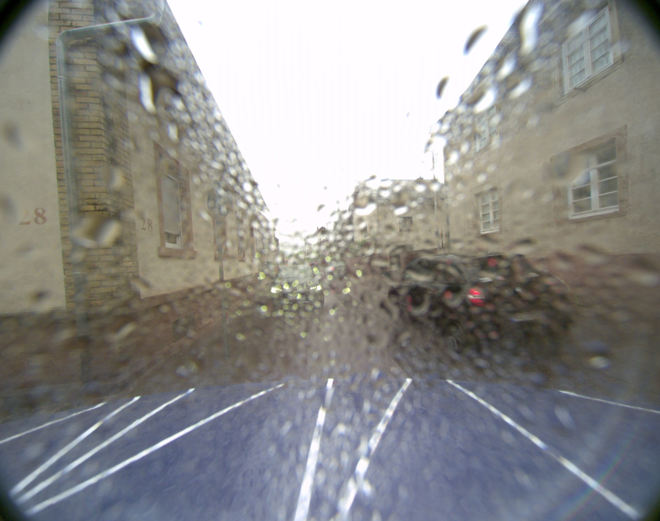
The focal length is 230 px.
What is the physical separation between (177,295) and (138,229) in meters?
1.56

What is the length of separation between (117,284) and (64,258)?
0.59 meters

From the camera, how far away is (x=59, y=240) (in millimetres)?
2761

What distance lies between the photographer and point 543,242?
6120 mm

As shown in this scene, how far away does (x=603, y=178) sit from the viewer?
536 cm

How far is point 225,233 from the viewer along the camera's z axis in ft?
26.9

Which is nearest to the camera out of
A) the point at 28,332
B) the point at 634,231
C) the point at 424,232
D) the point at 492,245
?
the point at 28,332

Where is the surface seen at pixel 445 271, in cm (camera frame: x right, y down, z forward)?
(188, 14, 383)

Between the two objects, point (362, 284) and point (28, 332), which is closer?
point (28, 332)

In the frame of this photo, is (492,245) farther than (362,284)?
No

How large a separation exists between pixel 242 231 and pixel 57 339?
8.24 meters

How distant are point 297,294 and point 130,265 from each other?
417 centimetres

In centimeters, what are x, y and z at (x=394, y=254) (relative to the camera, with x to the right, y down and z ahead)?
(579, -77, 2126)

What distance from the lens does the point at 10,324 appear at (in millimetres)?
2750

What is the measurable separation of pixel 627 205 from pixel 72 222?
9.05m

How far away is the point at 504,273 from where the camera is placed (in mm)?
3003

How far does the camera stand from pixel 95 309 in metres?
2.86

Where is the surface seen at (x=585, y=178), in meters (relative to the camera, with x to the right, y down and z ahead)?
(5.79, -1.92, 5.28)

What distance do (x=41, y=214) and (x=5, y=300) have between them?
3.54 ft

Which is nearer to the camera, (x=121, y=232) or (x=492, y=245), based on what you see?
(x=121, y=232)

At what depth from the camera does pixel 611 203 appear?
523 cm

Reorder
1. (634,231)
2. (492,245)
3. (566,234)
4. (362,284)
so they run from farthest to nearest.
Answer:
(362,284) → (492,245) → (566,234) → (634,231)

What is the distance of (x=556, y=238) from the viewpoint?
5.79m
